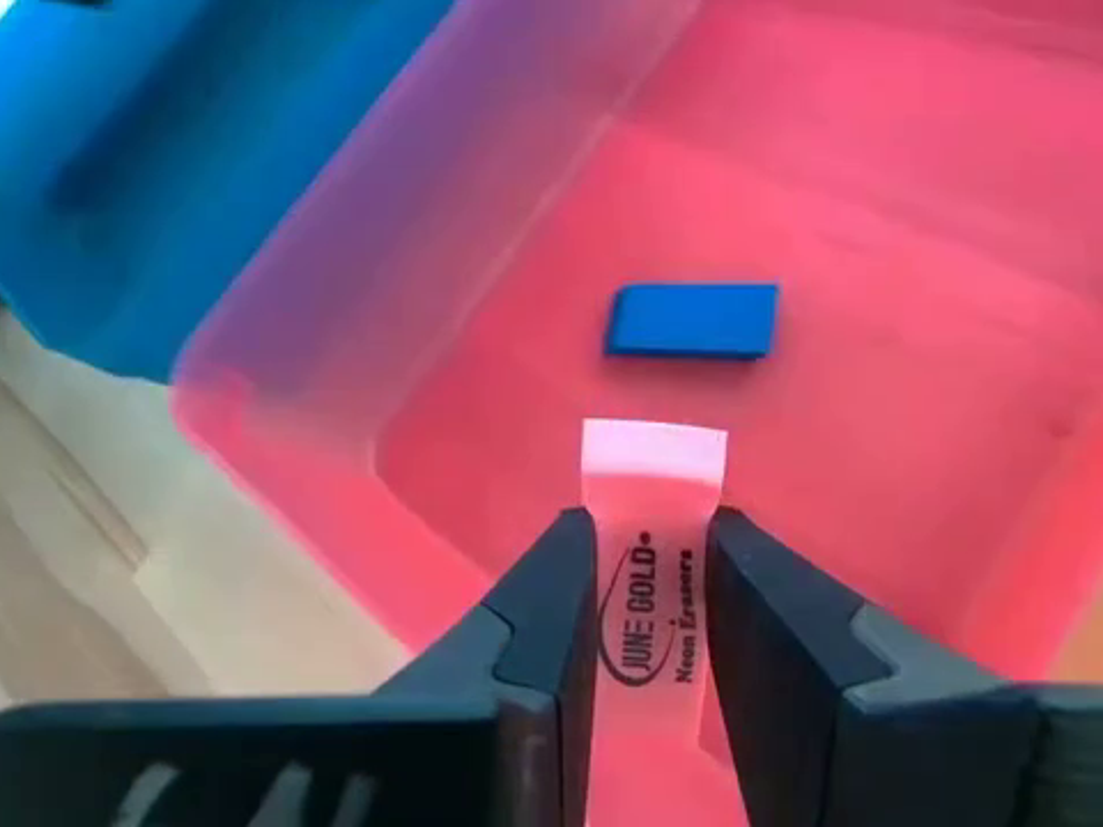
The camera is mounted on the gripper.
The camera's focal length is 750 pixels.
### How far does the blue eraser extend at its longest? Use centimeters. Format: JSON
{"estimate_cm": 4.6}

### How far away from the viewer does the pink bin sit? Use centimeters. Format: JSON
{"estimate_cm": 20.4}

### How much is the distance from the blue eraser at <676, 320> to the pink bin at <998, 171>? Use centimeters. Format: JSON
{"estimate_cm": 9.8}

